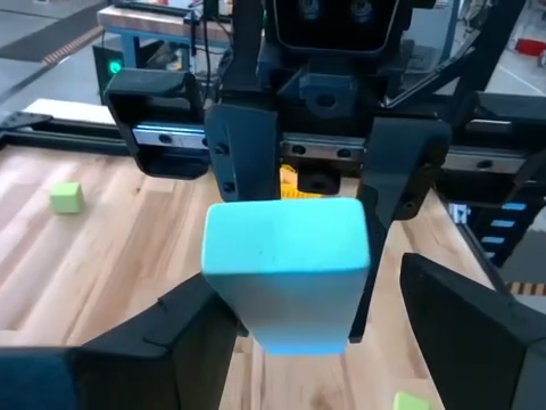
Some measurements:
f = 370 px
Prompt: My camera shows the small teal block at (284, 246); should I move up or down in this frame to point straight at it?
Response: up

Prompt: Which side would I find the small teal block at (284, 246) on relative to my fingers, left or right?
Response: left

